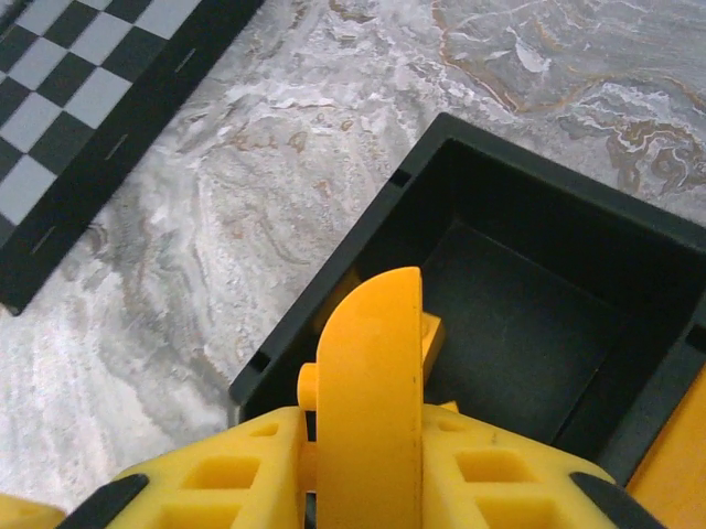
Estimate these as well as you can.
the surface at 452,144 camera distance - 17.4 centimetres
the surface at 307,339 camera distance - 16.9 centimetres
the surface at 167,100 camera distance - 31.5 centimetres
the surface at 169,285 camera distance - 27.8 centimetres
